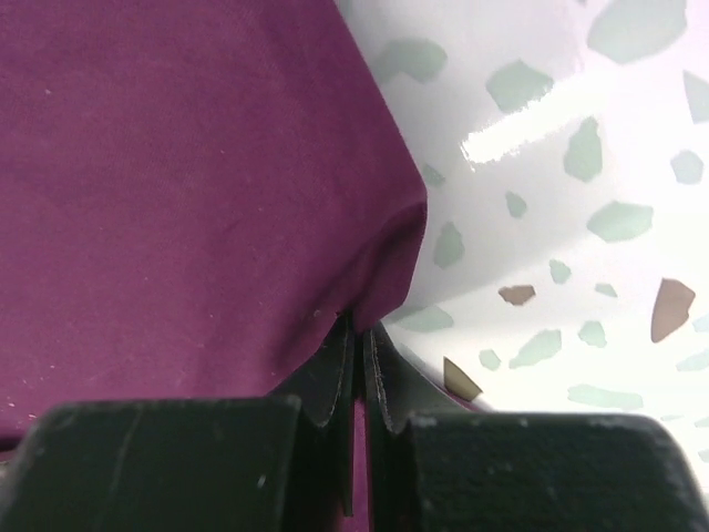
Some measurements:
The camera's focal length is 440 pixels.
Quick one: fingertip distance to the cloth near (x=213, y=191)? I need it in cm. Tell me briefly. Distance from the fingertips to the cloth: 6.4 cm.
